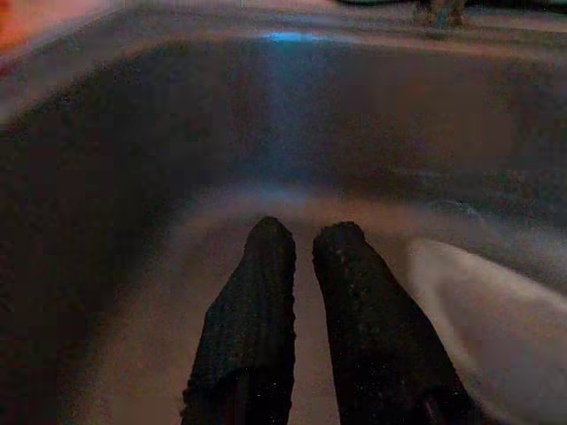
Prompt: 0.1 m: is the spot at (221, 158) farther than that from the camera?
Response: Yes

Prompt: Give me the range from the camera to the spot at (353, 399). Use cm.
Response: 6.0 cm

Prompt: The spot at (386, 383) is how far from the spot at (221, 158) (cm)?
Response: 28.8 cm

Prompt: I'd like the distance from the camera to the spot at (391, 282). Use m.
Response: 0.071 m

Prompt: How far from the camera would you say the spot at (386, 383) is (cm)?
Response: 5.6 cm

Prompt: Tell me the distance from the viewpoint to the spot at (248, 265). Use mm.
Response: 78 mm

